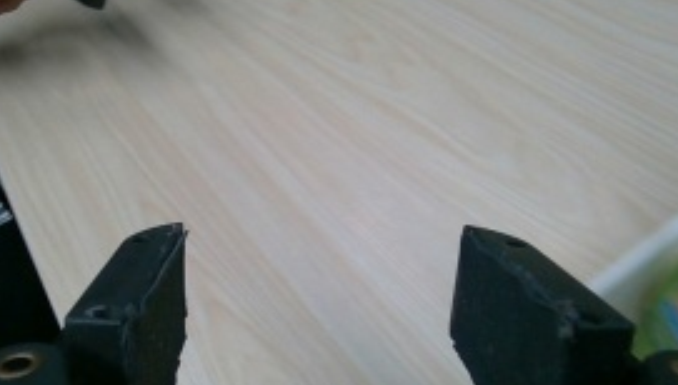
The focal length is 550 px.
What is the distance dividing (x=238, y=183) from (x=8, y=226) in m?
0.264

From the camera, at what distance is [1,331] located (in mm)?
364

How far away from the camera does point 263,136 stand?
33.2cm

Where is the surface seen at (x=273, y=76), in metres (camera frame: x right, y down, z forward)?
(-0.045, -0.078, 0.369)

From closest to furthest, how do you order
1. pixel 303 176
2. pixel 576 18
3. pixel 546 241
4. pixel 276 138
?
pixel 546 241 → pixel 303 176 → pixel 276 138 → pixel 576 18

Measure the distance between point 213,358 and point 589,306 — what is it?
198 mm

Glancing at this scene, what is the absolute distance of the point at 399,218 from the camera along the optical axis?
0.920 feet

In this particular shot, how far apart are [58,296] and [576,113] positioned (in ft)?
0.966

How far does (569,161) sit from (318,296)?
5.71 inches

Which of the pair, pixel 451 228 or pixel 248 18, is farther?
pixel 248 18

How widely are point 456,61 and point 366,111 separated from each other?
67 mm

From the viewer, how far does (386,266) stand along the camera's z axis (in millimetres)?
263

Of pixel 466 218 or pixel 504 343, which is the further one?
pixel 466 218

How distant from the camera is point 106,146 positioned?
34.3 centimetres

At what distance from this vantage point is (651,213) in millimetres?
267

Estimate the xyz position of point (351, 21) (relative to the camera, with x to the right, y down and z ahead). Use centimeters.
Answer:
(0.7, -12.1, 39.7)

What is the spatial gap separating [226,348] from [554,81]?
237 millimetres

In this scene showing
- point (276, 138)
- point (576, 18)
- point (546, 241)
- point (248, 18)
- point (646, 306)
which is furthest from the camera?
point (248, 18)

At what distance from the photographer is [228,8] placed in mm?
433

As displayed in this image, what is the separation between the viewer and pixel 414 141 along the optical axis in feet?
1.031

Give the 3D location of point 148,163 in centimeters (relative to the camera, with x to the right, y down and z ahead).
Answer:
(-11.9, -1.8, 32.8)

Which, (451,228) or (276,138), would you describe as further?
(276,138)

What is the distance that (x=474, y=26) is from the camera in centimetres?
37.5
